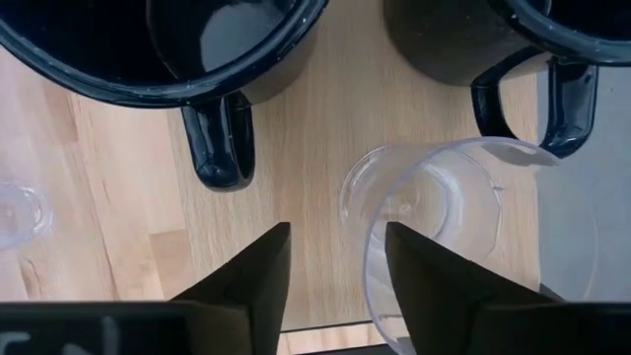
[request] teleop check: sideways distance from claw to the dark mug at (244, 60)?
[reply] 0.028 meters left
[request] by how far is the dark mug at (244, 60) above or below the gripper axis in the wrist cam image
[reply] 0.055 meters up
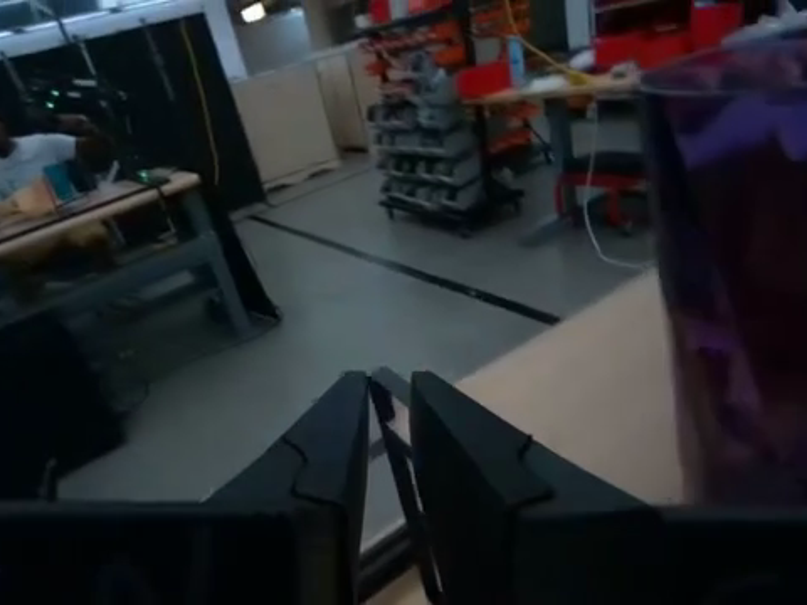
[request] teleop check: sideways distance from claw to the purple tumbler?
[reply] 0.060 meters right
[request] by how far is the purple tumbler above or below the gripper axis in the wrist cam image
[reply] 0.056 meters up
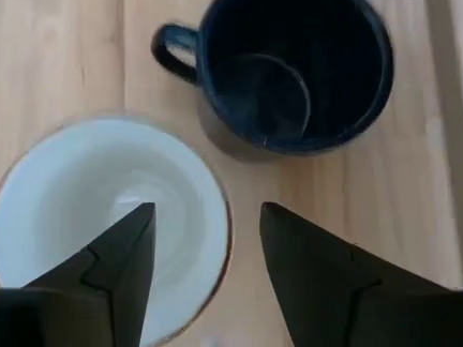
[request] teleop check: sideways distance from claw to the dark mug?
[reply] 0.073 meters right
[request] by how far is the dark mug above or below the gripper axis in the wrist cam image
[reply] 0.022 meters up
